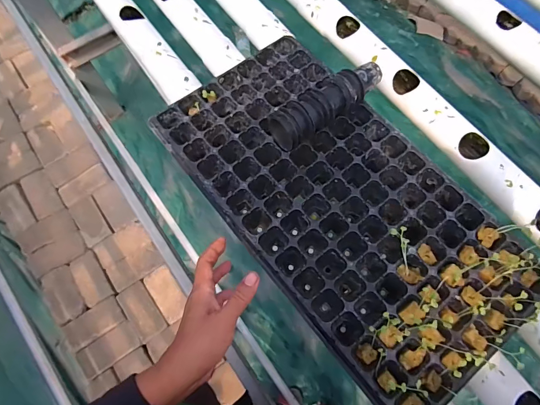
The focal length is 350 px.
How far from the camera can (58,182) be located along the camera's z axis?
5.095ft

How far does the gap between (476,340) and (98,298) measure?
4.396ft

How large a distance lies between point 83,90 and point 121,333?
94.0 centimetres

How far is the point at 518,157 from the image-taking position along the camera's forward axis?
1537 mm

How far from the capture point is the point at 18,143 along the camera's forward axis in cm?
162.5

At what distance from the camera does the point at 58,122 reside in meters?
1.662

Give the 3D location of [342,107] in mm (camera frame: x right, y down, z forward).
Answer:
(102, -133, 484)

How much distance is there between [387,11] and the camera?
179.8 cm

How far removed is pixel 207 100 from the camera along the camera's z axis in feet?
1.757

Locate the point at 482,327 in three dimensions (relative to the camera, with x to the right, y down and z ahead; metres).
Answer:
(0.250, 0.146, 0.386)

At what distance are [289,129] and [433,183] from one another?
0.218 metres

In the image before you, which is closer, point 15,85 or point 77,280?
point 77,280

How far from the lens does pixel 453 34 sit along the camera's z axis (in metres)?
1.770

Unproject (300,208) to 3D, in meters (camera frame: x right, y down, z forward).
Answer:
(0.042, 0.008, 0.450)

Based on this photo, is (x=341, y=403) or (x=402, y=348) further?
(x=341, y=403)

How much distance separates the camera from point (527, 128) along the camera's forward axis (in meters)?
1.498

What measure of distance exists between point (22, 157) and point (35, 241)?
0.395m

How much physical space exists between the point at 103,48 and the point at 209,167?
1.194 m

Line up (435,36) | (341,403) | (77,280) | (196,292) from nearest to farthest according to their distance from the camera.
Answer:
(196,292)
(341,403)
(77,280)
(435,36)

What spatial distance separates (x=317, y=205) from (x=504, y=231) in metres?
0.242

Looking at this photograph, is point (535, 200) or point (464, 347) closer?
point (464, 347)

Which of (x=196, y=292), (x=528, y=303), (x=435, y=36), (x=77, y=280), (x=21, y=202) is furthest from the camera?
(x=435, y=36)

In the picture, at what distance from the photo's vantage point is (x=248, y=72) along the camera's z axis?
0.566m
